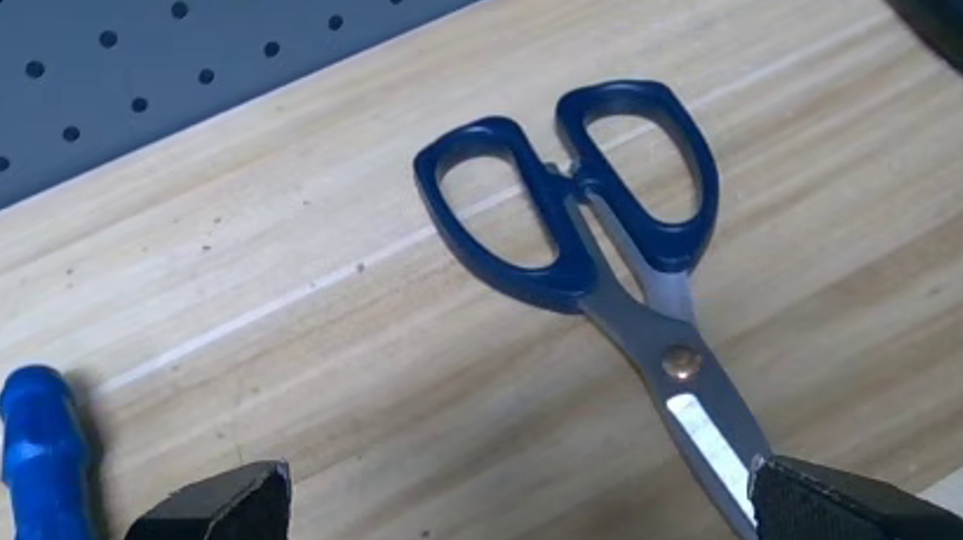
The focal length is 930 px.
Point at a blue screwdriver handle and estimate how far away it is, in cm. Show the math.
Location: (48, 454)
Opposite edges: (13, 508), (87, 502)
Apparent span = √((87 − 13)² + (508 − 502)²) = 74 px
Actual span ≈ 1.6 cm
Depth = focal length × actual span ÷ apparent span = 930 × 1.6 ÷ 74 = 20.1 cm
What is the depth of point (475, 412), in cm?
23.0
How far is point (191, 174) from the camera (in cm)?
30.3
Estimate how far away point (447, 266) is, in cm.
26.1
